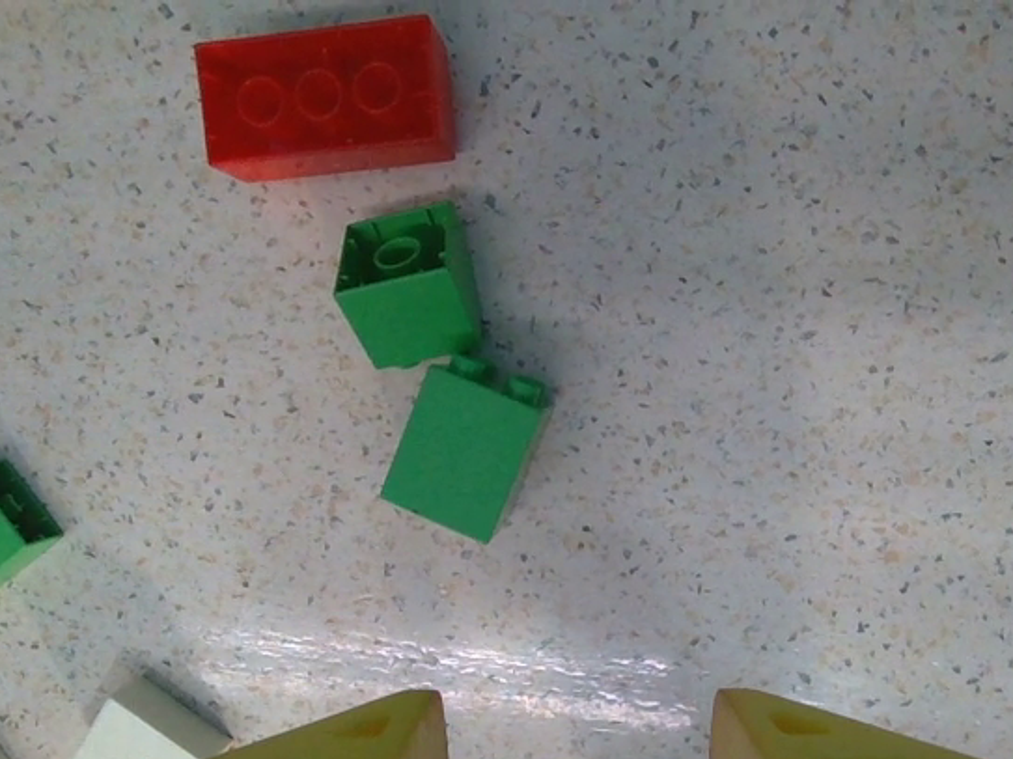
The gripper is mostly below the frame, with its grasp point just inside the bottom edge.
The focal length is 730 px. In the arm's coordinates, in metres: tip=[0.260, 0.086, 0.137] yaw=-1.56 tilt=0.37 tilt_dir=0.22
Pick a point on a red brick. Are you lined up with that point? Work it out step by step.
Red brick: pixel (325, 92)
Where the gripper would land: (610, 530)
Gap right in the picture ~ -0.073 m
Gap up in the picture ~ 0.122 m
Picture right, in the arm's axes = (cos(yaw), sin(yaw)) = (cos(-1.56), sin(-1.56)) = (0.011, -1.000)
Picture up, in the arm's axes = (-sin(yaw), cos(yaw)) = (1.000, 0.011)
Move = gap right * picture right + gap up * picture up = -0.073 * (0.011, -1.000) + 0.122 * (1.000, 0.011) = (0.121, 0.074) m
New position = tip + move = (0.260, 0.086) + (0.121, 0.074) = (0.381, 0.160) m
Length of the move = sqrt(0.121**2 + 0.074**2) = 0.142 m
Lined up (within 0.02 m)? 0.142 >= 0.02, so no
